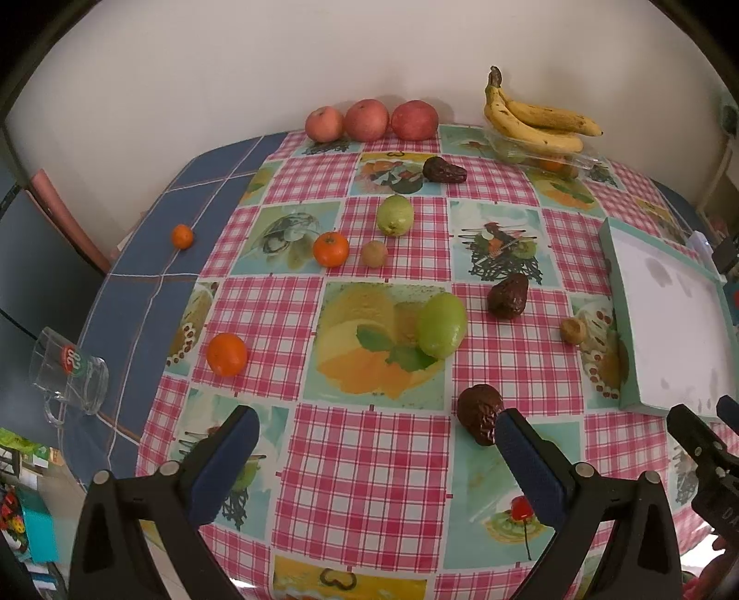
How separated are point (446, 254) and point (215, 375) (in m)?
0.259

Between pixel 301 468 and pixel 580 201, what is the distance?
46.1cm

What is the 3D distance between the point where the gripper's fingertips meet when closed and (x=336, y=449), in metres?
0.096

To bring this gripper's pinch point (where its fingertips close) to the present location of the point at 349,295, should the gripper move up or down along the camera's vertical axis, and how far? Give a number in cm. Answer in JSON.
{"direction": "up", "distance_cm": 6.2}

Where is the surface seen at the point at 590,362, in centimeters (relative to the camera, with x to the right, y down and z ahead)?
(20.0, 3.5, 20.7)

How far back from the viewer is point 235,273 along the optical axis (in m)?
0.296

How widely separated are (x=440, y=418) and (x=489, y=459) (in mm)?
51

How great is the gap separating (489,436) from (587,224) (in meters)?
0.303

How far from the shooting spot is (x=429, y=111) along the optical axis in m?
0.353

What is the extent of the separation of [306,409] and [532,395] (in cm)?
18.5

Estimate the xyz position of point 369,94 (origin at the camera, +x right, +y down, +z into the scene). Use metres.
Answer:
(-0.009, -0.428, 0.399)

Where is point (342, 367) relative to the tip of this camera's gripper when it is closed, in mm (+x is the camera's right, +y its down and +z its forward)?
(-26, 1, 102)

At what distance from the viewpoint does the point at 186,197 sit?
411mm

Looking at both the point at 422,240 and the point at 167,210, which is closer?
the point at 422,240

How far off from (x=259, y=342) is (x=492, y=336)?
211 millimetres

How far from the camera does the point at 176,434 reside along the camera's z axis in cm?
21.0

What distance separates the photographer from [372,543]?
0.522 feet

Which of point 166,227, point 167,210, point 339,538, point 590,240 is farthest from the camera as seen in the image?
point 167,210

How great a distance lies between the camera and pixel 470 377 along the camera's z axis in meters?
0.217

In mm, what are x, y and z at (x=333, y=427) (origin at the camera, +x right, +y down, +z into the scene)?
(-32, 80, 209)

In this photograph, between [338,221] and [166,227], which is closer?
[338,221]

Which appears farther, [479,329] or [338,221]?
[338,221]

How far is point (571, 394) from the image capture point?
19.7cm

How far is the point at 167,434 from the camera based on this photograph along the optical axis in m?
0.210

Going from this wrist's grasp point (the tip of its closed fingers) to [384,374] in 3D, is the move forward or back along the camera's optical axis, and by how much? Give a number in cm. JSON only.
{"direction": "forward", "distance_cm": 9.5}

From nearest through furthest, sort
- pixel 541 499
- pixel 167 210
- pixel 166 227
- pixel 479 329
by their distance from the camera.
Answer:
pixel 541 499 → pixel 479 329 → pixel 166 227 → pixel 167 210

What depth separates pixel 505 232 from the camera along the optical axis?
0.283 metres
